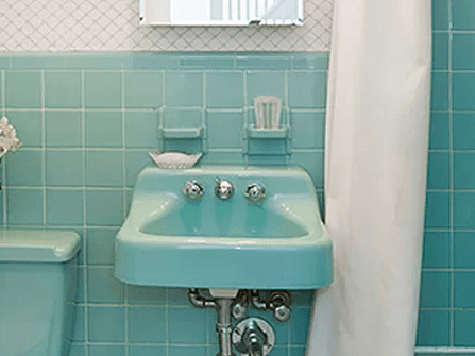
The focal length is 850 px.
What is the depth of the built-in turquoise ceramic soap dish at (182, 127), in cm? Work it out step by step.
Edge pixels: (158, 130), (205, 130)
True size ≈ 12.8 cm
Size in the image = 205 − 158 = 47 px
Depth = focal length × true size / size in the image = 850 × 12.8 / 47 = 231.5 cm
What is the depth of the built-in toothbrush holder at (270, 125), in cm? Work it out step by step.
Edge pixels: (267, 95), (267, 164)
True size ≈ 18.7 cm
Size in the image = 164 − 95 = 69 px
Depth = focal length × true size / size in the image = 850 × 18.7 / 69 = 230.4 cm
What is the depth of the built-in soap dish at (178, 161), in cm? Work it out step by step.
Edge pixels: (149, 156), (202, 156)
True size ≈ 13.8 cm
Size in the image = 202 − 149 = 53 px
Depth = focal length × true size / size in the image = 850 × 13.8 / 53 = 221.3 cm
